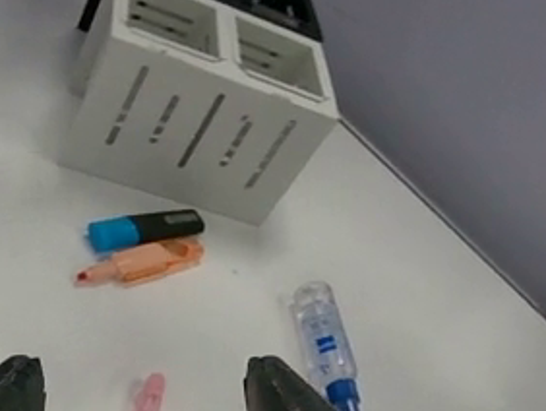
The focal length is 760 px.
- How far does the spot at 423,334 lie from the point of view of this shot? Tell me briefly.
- Close to 68.8 centimetres.
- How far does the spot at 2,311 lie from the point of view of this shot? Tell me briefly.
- Close to 47.4 centimetres.
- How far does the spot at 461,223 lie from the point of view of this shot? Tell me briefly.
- Close to 89.3 centimetres.
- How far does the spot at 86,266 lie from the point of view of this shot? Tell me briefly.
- Close to 53.9 centimetres.
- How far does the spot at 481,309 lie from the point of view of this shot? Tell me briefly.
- Close to 76.3 centimetres.
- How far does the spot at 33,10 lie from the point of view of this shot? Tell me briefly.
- Close to 73.3 centimetres.
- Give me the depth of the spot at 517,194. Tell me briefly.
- It's roughly 84.8 centimetres from the lens.
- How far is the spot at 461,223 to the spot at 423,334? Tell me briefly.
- The distance is about 23.8 centimetres.
